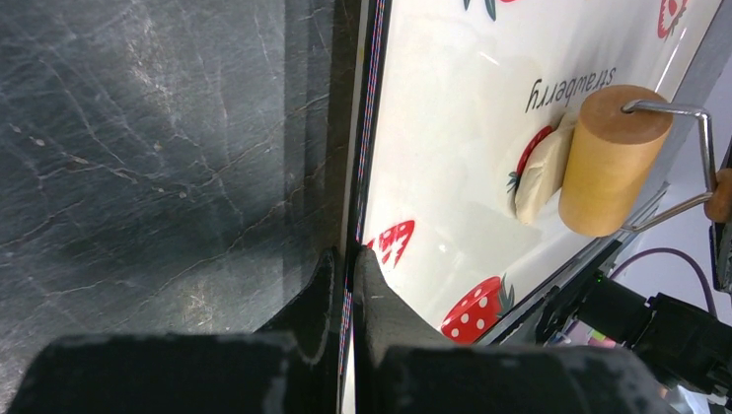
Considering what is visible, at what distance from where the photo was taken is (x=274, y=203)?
0.420 ft

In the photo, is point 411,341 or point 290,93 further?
point 290,93

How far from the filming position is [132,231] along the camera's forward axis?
101 mm

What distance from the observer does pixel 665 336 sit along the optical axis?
439 mm

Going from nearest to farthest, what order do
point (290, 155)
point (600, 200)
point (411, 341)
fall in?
point (411, 341) < point (290, 155) < point (600, 200)

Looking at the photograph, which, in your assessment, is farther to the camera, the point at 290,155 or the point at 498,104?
the point at 498,104

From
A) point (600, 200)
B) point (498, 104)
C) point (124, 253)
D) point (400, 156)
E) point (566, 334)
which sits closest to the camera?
point (124, 253)

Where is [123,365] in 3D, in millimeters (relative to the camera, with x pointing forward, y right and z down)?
(32, -18, 12)

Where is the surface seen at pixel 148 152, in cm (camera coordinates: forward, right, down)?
(9.5, -4.9, -1.2)

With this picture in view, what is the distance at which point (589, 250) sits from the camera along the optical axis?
45.9cm

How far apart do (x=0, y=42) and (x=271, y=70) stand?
54mm

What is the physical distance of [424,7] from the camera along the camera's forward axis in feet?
0.425

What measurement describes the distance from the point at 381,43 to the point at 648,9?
23.1 cm

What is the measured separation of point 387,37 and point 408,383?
109 mm

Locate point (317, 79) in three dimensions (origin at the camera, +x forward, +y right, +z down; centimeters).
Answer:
(11.8, -1.4, -3.6)

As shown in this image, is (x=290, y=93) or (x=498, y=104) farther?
(x=498, y=104)

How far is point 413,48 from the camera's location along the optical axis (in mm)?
135

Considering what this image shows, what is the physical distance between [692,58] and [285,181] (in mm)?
435

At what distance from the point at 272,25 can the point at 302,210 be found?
5.7cm

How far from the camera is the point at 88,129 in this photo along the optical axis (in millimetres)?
84

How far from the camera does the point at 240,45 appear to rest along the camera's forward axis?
99mm

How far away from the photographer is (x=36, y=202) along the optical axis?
84 millimetres

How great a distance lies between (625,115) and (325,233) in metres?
0.166
